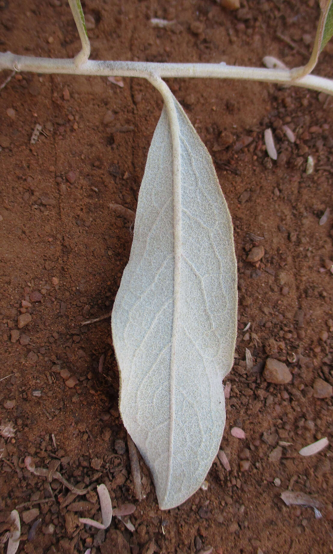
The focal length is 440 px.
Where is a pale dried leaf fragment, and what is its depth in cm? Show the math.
Location: (178, 310)
Opposite edges: (164, 84), (171, 506)
Size in the image = √((171 − 164)² + (506 − 84)²) = 422 px
Actual size ≈ 9.2 cm
Distance from the camera = focal length × actual size ÷ size in the image = 440 × 9.2 ÷ 422 = 9.6 cm
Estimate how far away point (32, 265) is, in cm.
10.7
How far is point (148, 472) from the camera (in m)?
0.10
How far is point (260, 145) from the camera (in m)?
0.12
